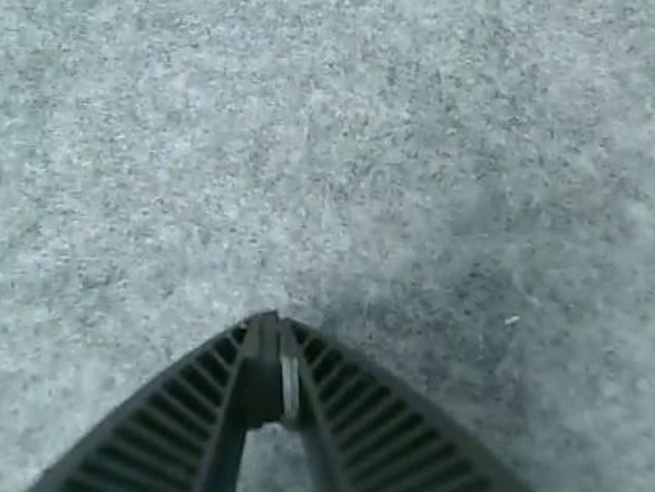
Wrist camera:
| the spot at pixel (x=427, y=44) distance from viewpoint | 0.202 m |
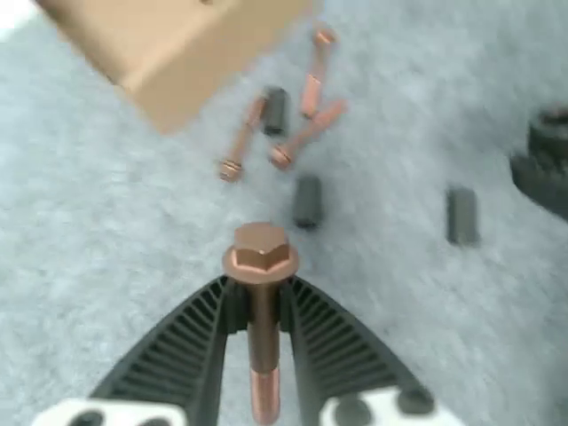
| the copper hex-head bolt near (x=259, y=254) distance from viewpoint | 0.111 m |
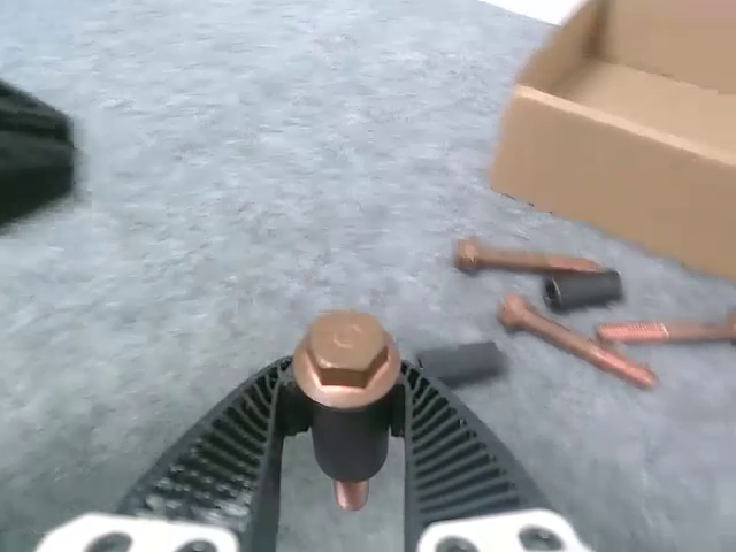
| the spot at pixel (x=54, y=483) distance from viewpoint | 0.205 m |
